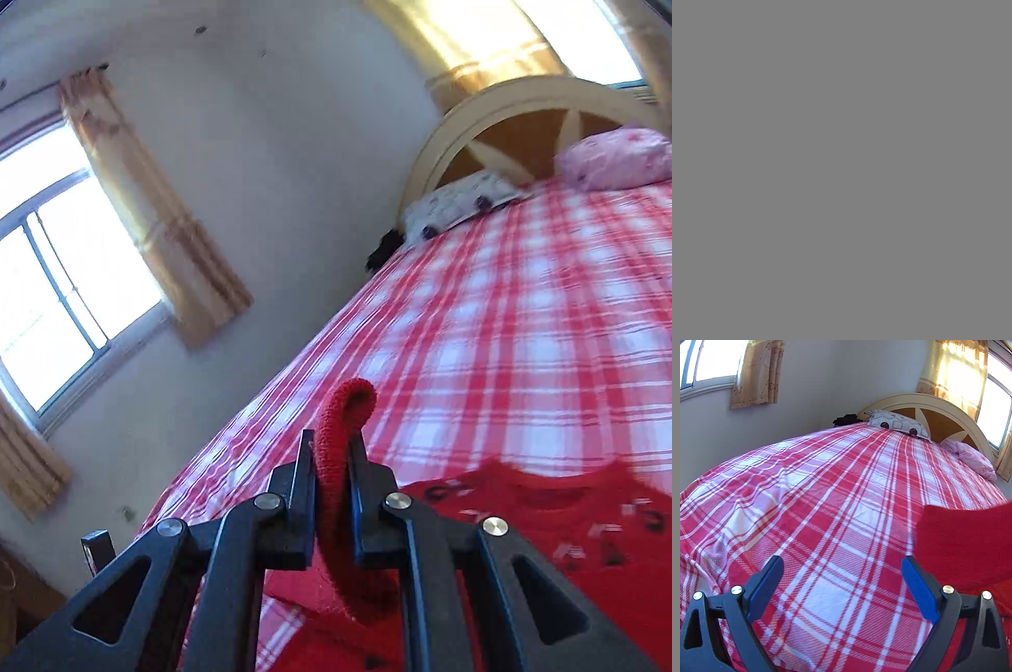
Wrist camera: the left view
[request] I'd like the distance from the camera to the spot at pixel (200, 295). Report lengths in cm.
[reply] 136.8 cm
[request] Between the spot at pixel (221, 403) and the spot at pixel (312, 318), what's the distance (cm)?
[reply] 74.3 cm
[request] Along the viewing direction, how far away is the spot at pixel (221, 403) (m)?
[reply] 1.500 m
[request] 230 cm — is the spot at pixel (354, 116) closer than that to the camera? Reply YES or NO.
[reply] YES
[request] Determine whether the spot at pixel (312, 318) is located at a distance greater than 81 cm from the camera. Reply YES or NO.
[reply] YES
